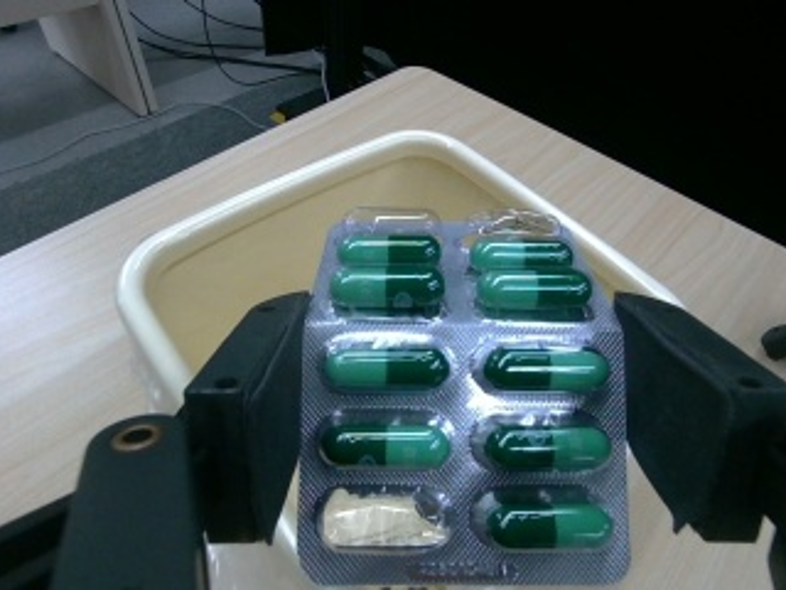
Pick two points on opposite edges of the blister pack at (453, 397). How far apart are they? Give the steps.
Real span ≈ 5.2 cm
Edges: (303, 397), (622, 397)
Apparent span = 622 - 303 = 319 px
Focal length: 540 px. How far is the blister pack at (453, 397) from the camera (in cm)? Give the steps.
Depth = focal length × real span / apparent span = 540 × 5.2 / 319 = 8.8 cm
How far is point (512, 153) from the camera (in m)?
0.500
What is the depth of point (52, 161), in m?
1.424
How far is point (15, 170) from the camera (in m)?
1.388
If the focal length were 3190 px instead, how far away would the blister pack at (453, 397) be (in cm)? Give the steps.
Depth = focal length × real span / apparent span = 3190 × 5.2 / 319 = 52.0 cm
